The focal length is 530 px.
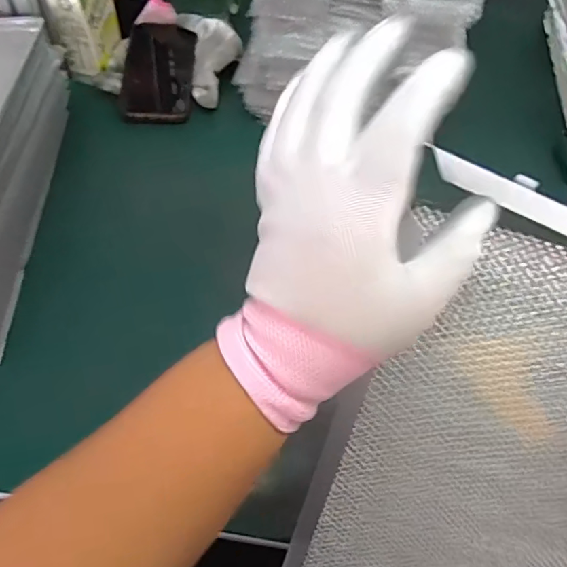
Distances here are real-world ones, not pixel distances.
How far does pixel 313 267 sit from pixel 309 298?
13 mm

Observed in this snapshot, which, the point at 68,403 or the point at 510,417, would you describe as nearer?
the point at 510,417

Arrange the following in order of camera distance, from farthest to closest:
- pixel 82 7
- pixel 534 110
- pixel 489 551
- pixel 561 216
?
pixel 534 110 > pixel 82 7 > pixel 489 551 > pixel 561 216

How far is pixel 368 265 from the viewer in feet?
0.702

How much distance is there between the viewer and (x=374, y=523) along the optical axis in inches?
13.56

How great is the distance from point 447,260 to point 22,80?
488 mm

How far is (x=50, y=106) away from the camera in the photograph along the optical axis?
0.573 m

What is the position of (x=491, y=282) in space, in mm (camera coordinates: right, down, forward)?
(108, 0, 276)

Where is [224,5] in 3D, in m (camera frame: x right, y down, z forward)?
(-0.077, -0.364, 0.723)

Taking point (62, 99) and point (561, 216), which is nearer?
point (561, 216)

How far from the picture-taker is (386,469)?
326 millimetres

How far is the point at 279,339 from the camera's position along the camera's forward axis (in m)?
0.226

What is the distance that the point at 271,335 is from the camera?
0.228 metres

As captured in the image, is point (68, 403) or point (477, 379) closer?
point (477, 379)

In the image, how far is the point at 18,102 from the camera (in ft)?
1.697

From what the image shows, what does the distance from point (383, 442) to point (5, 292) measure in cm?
36.2

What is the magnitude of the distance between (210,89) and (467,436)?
517 mm

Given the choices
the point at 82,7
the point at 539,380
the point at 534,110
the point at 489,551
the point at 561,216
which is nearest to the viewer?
the point at 561,216

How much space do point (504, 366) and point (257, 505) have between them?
21.7 cm

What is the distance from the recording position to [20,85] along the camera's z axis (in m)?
0.534

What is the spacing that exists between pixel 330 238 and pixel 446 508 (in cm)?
21.7

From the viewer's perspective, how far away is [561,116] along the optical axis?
666 millimetres

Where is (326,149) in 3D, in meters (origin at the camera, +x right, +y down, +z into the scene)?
(0.017, -0.053, 0.216)
